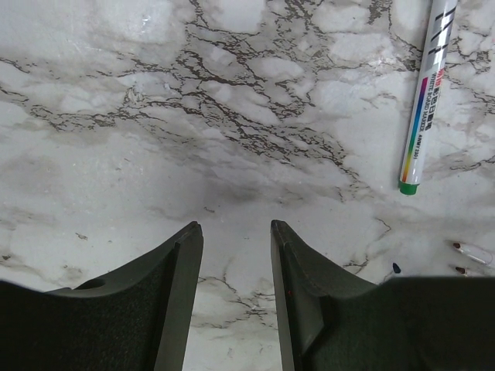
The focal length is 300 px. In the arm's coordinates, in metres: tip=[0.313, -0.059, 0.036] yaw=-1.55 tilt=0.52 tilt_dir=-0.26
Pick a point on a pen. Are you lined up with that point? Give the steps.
Pen: pixel (442, 13)
Spot straight below the gripper: (230, 208)
Gap right in the image ≈ 0.100 m
Gap up in the image ≈ 0.096 m
Image right, in the arm's axes = (cos(yaw), sin(yaw)) = (cos(-1.55), sin(-1.55)) = (0.021, -1.000)
Image up, in the arm's axes = (-sin(yaw), cos(yaw)) = (1.000, 0.021)
Move = gap right × image right + gap up × image up = 0.100 × (0.021, -1.000) + 0.096 × (1.000, 0.021) = (0.098, -0.098) m
Target = tip + move = (0.313, -0.059) + (0.098, -0.098) = (0.411, -0.157) m
Distance to move = √(0.098² + (-0.098)²) = 0.139 m
Lined up (within 0.02 m)? 0.139 ≥ 0.02, so no
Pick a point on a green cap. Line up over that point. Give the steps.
Green cap: pixel (407, 189)
Spot straight below the gripper: (230, 208)
Gap right in the image ≈ 0.101 m
Gap up in the image ≈ 0.008 m
Image right, in the arm's axes = (cos(yaw), sin(yaw)) = (cos(-1.55), sin(-1.55)) = (0.021, -1.000)
Image up, in the arm's axes = (-sin(yaw), cos(yaw)) = (1.000, 0.021)
Move = gap right × image right + gap up × image up = 0.101 × (0.021, -1.000) + 0.008 × (1.000, 0.021) = (0.010, -0.101) m
Target = tip + move = (0.313, -0.059) + (0.010, -0.101) = (0.323, -0.160) m
Distance to move = √(0.010² + (-0.101)²) = 0.101 m
Lined up before moving (within 0.02 m)? 0.101 ≥ 0.02, so no
